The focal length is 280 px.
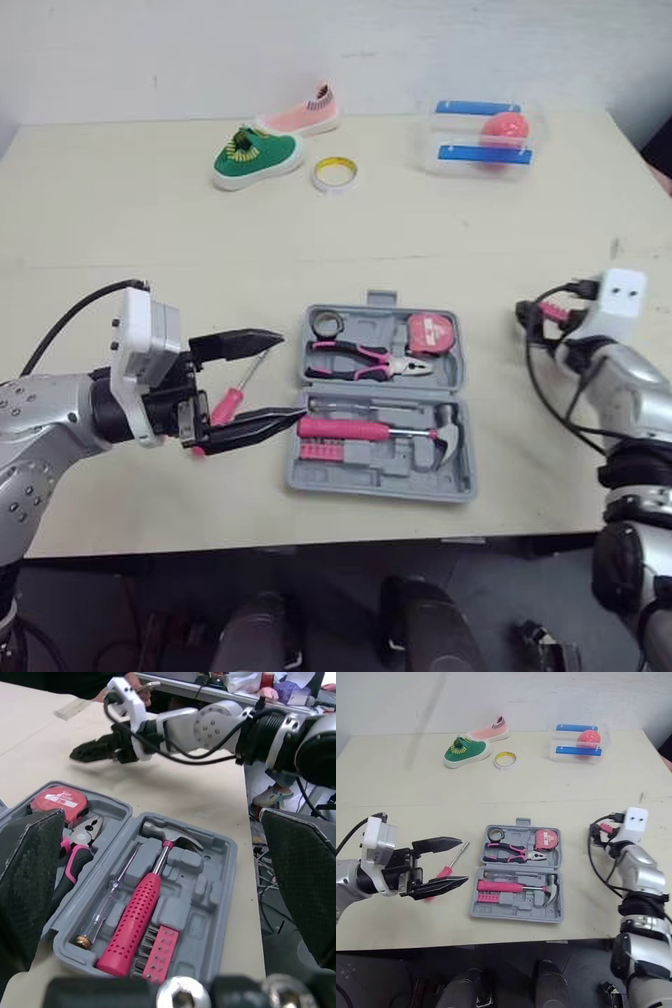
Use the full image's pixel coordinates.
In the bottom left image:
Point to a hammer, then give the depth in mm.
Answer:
(135, 913), 224 mm

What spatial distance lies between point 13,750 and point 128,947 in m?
0.41

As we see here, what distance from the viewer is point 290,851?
0.271ft

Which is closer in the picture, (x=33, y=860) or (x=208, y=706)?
(x=33, y=860)

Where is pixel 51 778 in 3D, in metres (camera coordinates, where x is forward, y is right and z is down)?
(0.398, -0.174, -0.092)

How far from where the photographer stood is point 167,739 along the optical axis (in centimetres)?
39.2

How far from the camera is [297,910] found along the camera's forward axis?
3.20 inches

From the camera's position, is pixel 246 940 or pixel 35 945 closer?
pixel 35 945

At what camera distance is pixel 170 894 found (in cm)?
25.9

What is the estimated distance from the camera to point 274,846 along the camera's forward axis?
0.09m

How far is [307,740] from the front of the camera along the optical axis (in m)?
0.30

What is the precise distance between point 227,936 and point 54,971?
0.15 m

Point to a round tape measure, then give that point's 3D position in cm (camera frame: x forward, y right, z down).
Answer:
[58,801], at (31.6, -12.9, -4.6)

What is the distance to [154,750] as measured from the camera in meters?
0.40

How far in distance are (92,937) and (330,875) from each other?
0.604 feet

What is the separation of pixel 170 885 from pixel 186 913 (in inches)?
1.56

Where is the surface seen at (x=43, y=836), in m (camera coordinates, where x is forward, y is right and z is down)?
(0.076, -0.036, -0.001)

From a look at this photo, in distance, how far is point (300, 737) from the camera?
31.5cm

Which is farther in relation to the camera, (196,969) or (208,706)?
(208,706)
